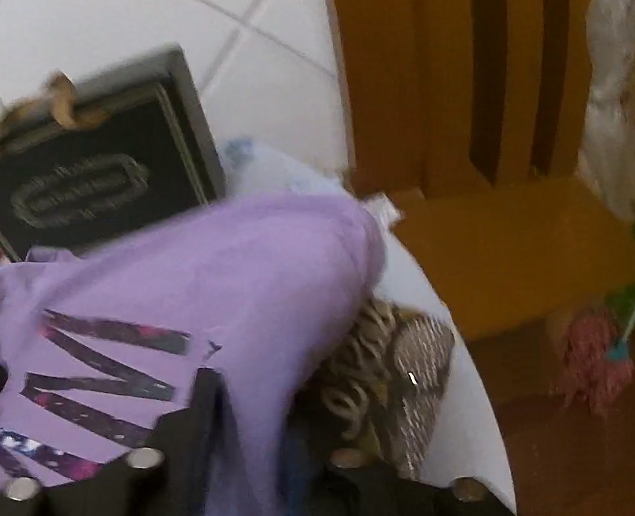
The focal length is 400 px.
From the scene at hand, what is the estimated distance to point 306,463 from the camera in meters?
0.078

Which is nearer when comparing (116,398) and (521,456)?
(116,398)

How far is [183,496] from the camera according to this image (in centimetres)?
6.5

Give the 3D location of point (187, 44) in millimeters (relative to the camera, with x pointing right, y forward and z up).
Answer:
(-199, 572, 357)

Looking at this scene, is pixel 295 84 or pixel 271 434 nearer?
pixel 271 434

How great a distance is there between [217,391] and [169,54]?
0.364 m

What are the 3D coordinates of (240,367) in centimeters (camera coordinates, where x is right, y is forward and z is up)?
(-2.1, 10.7, -3.0)

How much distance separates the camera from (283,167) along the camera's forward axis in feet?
1.605

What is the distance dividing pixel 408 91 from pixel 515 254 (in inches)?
13.87

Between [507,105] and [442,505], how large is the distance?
89.8 centimetres

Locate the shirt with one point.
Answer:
[248, 277]

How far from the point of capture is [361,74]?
663 millimetres

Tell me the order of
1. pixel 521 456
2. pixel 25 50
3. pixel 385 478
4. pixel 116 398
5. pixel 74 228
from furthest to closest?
pixel 521 456 → pixel 25 50 → pixel 74 228 → pixel 116 398 → pixel 385 478

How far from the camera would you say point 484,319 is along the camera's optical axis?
1.889 feet

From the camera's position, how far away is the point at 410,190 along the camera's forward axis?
867 millimetres

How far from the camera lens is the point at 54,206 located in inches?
13.95

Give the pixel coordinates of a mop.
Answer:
[601, 356]

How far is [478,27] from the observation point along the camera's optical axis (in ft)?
2.177

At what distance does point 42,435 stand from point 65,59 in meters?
0.650
